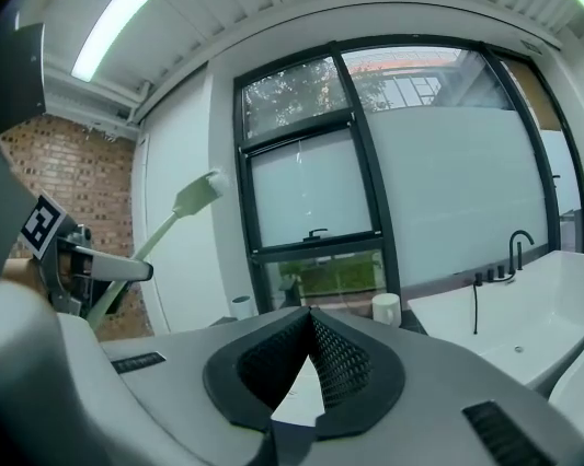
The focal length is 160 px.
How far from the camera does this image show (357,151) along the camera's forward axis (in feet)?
3.775

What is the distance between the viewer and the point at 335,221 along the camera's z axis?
1241 millimetres

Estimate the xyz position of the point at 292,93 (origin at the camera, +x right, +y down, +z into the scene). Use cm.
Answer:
(-2.6, -135.6, 131.7)

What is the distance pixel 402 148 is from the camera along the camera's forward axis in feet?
3.466

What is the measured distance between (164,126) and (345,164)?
6.800 feet

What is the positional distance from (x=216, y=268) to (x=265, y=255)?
0.392m

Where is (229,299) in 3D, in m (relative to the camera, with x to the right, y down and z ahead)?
(-0.465, 0.491, 1.172)

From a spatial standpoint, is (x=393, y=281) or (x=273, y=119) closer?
(x=393, y=281)

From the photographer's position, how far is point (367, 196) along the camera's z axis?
114.2 cm

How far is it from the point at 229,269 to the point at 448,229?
1726 millimetres

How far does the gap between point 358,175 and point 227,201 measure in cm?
107.3

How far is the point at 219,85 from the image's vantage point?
4.190 feet

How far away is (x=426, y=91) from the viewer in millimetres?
941

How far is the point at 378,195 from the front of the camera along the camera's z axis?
3.498 ft

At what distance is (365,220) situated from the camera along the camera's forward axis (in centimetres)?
117.1
